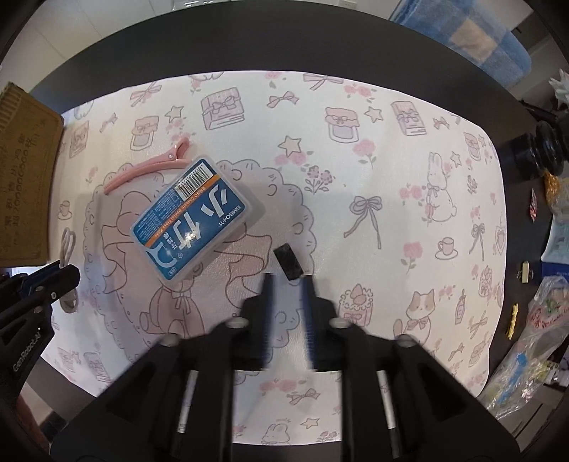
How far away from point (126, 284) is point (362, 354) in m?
0.190

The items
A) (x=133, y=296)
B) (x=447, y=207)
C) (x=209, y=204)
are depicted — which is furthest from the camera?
(x=447, y=207)

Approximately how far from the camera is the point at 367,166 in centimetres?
17.2

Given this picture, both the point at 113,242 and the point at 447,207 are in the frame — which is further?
the point at 447,207

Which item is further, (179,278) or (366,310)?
(366,310)

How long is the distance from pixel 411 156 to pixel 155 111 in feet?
0.817

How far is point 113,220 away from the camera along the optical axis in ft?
0.509

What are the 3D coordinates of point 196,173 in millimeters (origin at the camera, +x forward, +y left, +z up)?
(134, 58, 34)

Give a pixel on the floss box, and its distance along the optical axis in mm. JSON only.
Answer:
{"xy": [193, 219], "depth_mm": 131}

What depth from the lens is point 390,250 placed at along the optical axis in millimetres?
169

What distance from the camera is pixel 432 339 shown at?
16.6cm

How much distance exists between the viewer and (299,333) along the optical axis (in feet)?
0.523

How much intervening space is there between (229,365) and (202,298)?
11.0cm

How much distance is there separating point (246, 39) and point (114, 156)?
186 mm

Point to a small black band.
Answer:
(289, 262)

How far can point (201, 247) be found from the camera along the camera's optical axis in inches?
5.14

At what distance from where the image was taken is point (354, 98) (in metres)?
0.176

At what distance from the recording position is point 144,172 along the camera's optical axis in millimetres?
156

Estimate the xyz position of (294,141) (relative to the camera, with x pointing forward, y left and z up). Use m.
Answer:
(0.169, -0.008, 0.068)
